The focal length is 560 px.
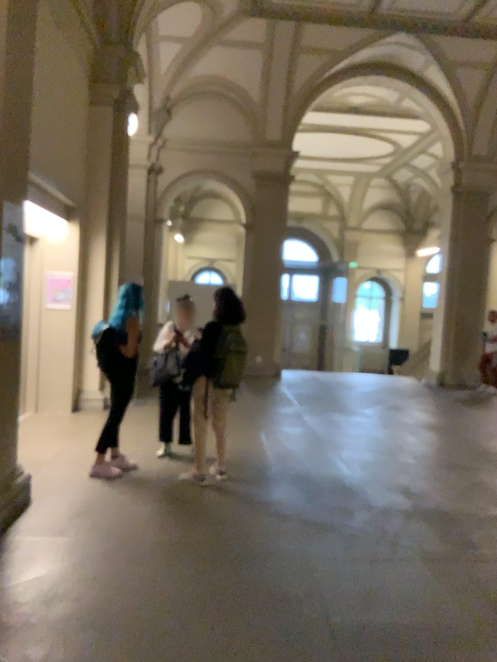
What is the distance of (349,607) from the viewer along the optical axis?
9.46ft

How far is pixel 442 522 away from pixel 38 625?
2.82 m

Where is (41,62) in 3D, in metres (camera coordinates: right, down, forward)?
(-1.81, -2.32, 4.87)

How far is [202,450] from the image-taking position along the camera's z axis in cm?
485

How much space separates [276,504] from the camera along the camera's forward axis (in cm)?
430

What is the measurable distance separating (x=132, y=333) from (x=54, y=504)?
1466mm

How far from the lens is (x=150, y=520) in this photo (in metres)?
3.86

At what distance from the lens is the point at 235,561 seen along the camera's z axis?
3.33 m

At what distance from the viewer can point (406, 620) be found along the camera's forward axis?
9.16 feet

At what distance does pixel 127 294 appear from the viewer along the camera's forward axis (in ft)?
15.8

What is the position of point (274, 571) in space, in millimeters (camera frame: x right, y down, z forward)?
(143, 1398, 3232)

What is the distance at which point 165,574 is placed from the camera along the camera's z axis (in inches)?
123

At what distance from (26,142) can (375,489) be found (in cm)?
376

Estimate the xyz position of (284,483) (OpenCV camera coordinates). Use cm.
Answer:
(30, 131, 476)

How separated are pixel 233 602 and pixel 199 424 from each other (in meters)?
2.07

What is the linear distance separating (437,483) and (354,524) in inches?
52.0

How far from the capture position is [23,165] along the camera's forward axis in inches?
144
